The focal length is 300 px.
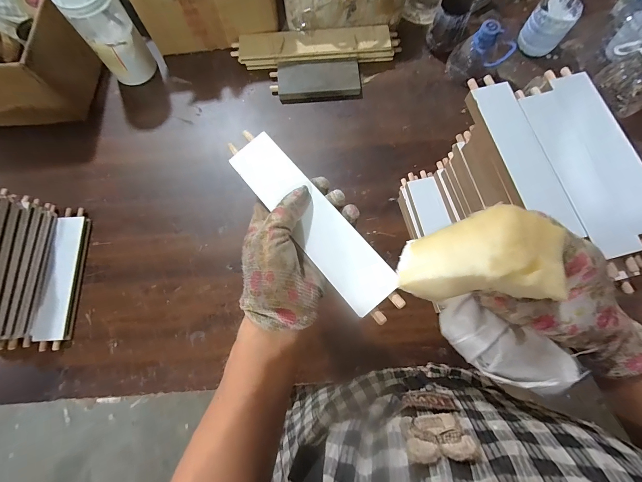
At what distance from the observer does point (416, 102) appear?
560 millimetres

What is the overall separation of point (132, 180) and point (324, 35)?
437mm

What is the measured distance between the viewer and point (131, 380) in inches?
16.97

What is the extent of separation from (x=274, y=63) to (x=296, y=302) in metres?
0.509

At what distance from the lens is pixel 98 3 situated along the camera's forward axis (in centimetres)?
44.8

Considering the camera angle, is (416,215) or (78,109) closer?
(416,215)

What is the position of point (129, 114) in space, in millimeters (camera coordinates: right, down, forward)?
(-354, -235, 548)

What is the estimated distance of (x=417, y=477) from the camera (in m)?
0.178

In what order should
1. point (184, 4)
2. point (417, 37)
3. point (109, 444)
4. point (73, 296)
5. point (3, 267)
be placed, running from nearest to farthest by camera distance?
point (3, 267) → point (73, 296) → point (184, 4) → point (417, 37) → point (109, 444)

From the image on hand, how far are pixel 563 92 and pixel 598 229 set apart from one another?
162 millimetres

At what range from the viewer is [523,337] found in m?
0.211

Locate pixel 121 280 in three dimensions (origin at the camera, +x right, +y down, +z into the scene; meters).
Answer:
(-0.317, 0.063, 0.468)

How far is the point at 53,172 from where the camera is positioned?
0.539 metres

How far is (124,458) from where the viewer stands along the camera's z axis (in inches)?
43.77

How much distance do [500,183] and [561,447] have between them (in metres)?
0.244

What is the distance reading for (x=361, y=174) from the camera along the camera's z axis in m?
0.514

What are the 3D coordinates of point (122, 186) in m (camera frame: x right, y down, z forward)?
(-0.338, -0.092, 0.504)

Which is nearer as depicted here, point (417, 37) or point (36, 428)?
point (417, 37)

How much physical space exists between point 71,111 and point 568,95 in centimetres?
75.7

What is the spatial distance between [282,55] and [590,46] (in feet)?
1.962

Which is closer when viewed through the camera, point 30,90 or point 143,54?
point 30,90

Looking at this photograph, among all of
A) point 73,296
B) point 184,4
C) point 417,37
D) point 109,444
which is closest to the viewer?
point 73,296

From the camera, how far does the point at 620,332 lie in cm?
20.8
